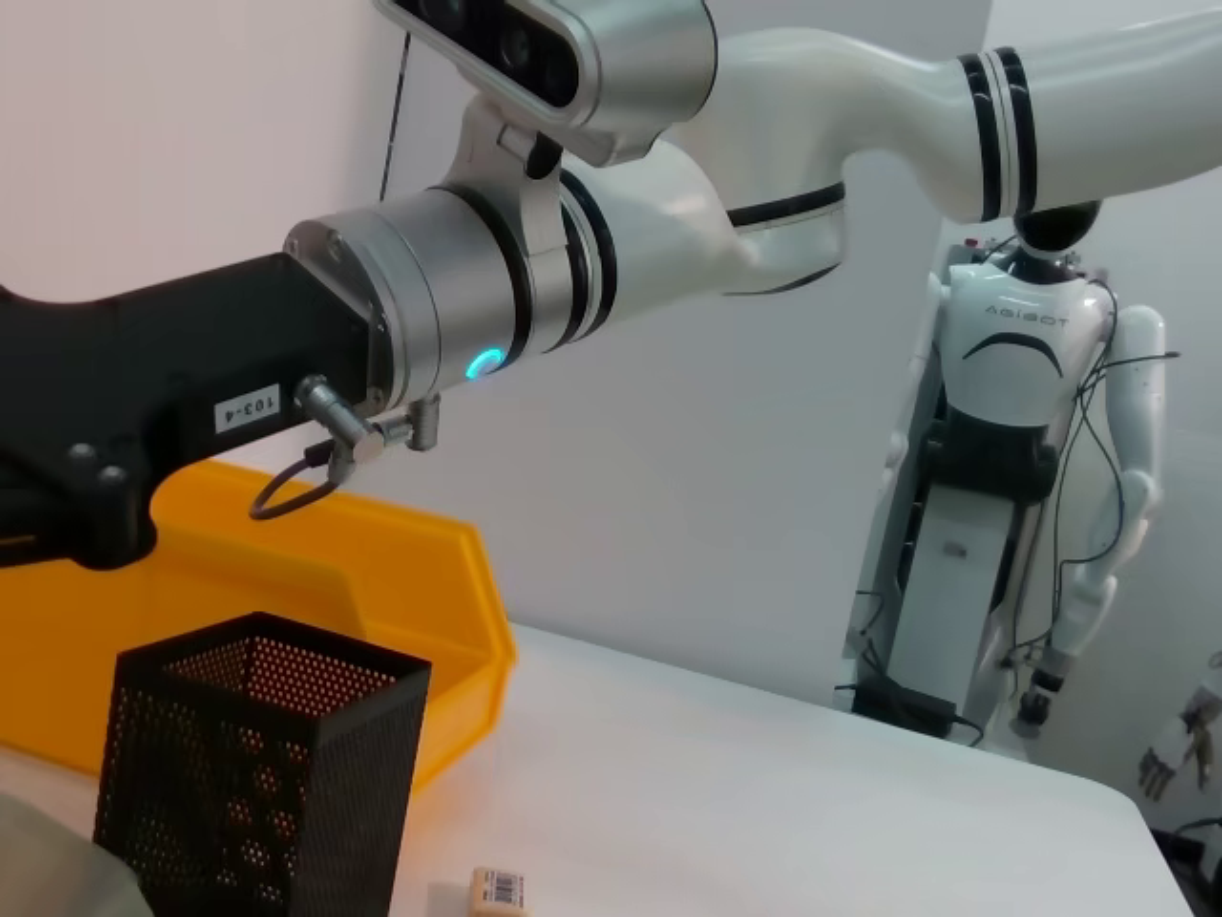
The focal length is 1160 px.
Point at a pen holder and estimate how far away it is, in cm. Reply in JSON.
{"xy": [258, 784], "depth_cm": 34.0}
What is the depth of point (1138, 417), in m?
2.282
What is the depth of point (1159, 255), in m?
2.616
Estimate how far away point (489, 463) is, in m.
0.880
